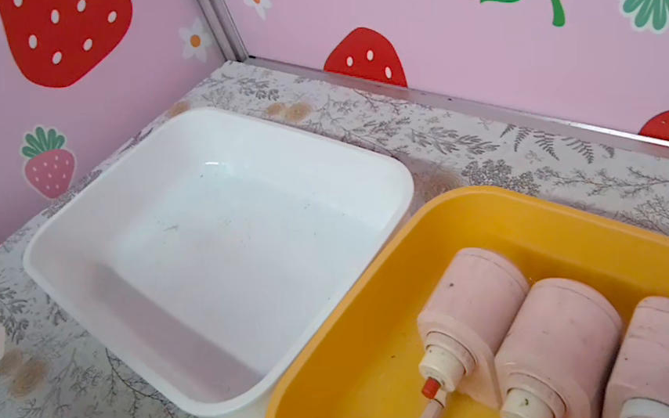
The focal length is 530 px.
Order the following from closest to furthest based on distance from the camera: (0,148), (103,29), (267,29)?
(0,148) < (103,29) < (267,29)

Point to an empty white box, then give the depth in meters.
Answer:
(214, 124), 0.627 meters

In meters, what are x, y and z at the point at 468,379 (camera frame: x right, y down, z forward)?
(0.087, 0.103, 0.334)

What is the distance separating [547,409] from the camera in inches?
10.52

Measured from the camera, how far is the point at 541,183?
1.576 feet

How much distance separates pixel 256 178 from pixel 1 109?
1.172ft

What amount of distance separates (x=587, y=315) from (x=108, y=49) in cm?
73.1

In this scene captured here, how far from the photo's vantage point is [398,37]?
651 mm

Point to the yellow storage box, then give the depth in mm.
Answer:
(280, 415), 326 mm

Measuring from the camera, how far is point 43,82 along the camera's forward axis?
28.95 inches

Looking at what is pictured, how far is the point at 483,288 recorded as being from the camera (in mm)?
313

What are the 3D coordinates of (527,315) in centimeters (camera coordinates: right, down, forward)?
(11.1, 5.7, 29.2)

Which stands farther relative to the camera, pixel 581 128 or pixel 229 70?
pixel 229 70

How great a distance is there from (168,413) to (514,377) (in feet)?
0.96

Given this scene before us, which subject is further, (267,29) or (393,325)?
(267,29)

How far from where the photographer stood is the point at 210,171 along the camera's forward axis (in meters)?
0.66

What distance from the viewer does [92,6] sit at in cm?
75.5

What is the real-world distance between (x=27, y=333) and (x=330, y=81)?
460 millimetres

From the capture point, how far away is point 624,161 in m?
0.47
